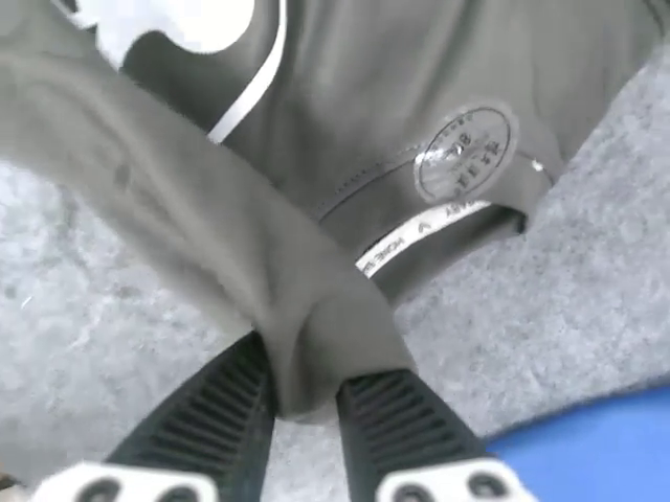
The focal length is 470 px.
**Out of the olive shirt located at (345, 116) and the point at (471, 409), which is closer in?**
olive shirt located at (345, 116)

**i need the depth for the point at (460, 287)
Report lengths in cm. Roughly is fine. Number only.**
20

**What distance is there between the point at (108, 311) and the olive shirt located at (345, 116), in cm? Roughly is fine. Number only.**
12

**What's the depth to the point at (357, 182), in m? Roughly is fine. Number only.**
0.16

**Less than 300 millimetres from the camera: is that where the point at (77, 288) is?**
Yes.

